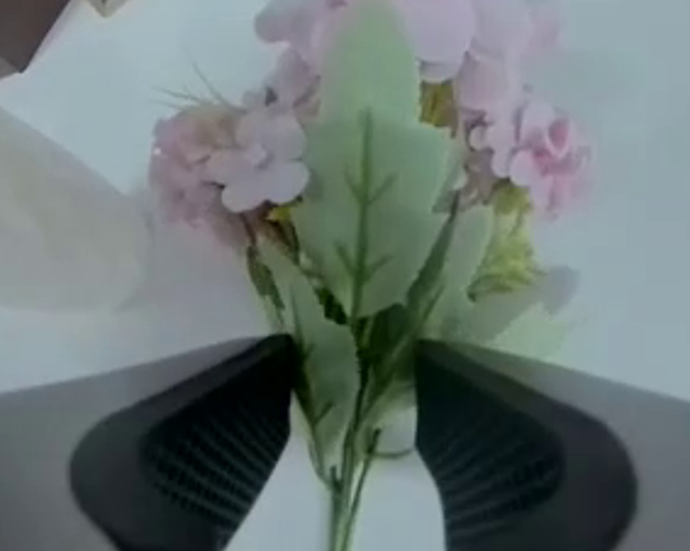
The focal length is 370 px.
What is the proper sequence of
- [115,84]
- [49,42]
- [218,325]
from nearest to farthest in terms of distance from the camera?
1. [218,325]
2. [115,84]
3. [49,42]

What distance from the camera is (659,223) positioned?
0.402 ft

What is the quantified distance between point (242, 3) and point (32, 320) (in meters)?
0.254

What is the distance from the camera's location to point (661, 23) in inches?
4.97

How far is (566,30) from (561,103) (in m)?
0.049

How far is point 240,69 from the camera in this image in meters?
0.191

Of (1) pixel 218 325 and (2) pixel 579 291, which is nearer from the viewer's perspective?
(2) pixel 579 291

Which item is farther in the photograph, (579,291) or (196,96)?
(196,96)

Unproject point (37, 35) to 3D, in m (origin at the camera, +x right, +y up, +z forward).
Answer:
(-0.340, 0.230, 0.274)

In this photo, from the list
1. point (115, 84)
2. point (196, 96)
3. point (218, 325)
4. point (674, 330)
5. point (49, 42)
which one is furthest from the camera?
point (49, 42)

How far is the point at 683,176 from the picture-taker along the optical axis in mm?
120

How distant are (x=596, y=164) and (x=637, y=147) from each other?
0.023m

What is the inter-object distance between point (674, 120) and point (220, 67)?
250 mm

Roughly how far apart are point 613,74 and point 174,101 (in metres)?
0.249

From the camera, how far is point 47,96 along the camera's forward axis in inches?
9.87

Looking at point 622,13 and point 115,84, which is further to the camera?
point 115,84

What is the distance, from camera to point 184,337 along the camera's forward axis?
6.60 inches

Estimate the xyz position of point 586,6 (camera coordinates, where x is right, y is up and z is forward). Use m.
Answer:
(0.133, 0.137, 0.139)

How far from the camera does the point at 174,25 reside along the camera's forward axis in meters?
0.219

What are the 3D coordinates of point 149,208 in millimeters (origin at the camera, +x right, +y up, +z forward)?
(-106, 32, 187)

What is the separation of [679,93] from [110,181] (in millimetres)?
316

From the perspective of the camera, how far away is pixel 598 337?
0.125 metres

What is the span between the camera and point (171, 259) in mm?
176
